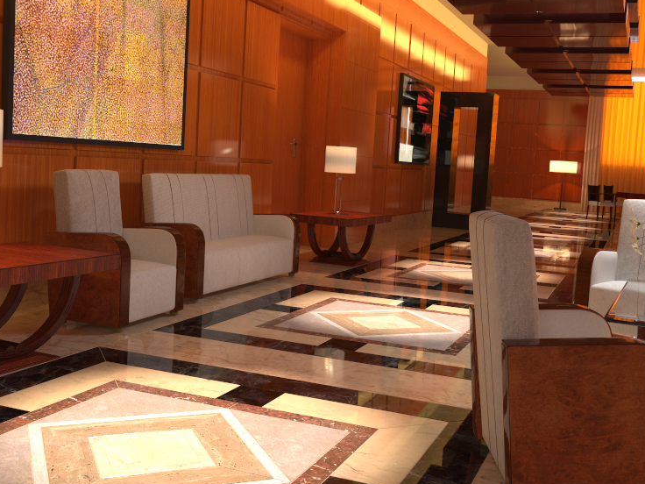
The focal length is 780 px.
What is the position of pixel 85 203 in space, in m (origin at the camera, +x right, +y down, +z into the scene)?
(-1.51, -0.24, 4.99)

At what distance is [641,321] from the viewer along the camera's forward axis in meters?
3.40

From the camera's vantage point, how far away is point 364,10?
1018cm

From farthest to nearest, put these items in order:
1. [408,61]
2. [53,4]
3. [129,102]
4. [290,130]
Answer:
[408,61] → [290,130] → [129,102] → [53,4]

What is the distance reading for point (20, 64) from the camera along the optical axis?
4924mm

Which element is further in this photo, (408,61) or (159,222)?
(408,61)

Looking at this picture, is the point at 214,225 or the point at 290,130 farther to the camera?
the point at 290,130

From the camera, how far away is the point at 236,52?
7496 mm

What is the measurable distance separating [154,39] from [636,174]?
20625 mm

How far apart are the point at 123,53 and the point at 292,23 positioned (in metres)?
3.29

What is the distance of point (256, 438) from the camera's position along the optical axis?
3.11 meters

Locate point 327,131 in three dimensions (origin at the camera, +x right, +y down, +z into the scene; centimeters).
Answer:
(6, -140, 987)

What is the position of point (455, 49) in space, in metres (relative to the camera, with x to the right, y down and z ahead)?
(2.71, -3.93, 15.71)

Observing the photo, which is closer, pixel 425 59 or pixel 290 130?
pixel 290 130

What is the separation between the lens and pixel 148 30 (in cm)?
610

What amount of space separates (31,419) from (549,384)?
2.06 m

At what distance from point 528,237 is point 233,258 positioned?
3958 mm

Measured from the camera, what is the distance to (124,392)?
3.62m

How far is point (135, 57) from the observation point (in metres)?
5.98

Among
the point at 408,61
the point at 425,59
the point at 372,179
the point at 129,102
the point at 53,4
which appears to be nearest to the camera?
the point at 53,4

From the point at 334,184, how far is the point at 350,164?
1622 mm

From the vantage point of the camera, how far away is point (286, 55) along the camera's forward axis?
9.35 m

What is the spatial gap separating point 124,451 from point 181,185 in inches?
142
